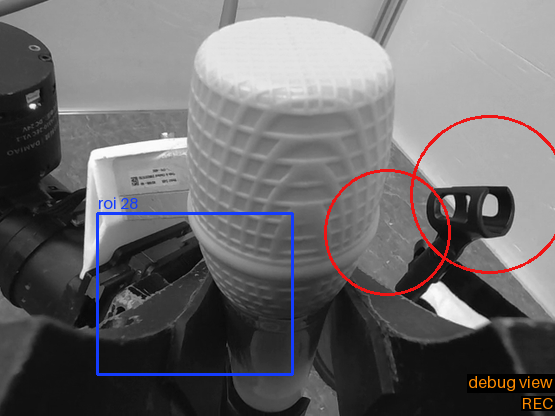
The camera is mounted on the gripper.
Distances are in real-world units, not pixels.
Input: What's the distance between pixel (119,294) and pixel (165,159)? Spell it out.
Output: two inches
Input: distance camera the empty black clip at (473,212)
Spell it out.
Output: ten inches
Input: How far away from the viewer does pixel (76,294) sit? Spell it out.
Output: six inches
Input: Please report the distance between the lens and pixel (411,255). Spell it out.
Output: twenty inches
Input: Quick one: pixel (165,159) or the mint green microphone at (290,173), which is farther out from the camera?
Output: pixel (165,159)
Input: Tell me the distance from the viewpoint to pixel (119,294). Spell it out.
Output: six inches
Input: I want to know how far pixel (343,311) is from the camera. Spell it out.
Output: four inches
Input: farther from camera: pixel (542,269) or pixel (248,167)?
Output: pixel (542,269)
